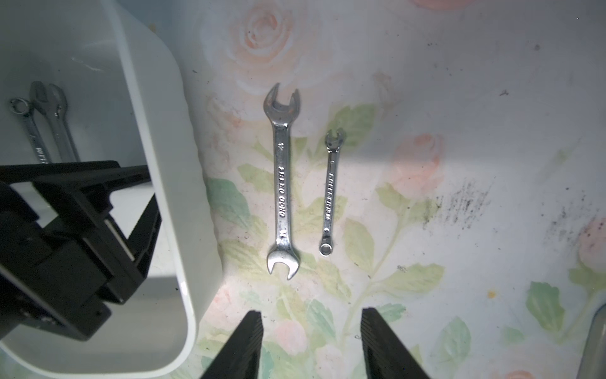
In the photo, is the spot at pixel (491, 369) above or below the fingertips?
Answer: In the photo, the spot at pixel (491, 369) is below the fingertips.
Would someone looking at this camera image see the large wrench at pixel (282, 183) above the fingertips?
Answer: Yes.
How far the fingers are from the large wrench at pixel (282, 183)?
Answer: Around 103 mm to the large wrench at pixel (282, 183).
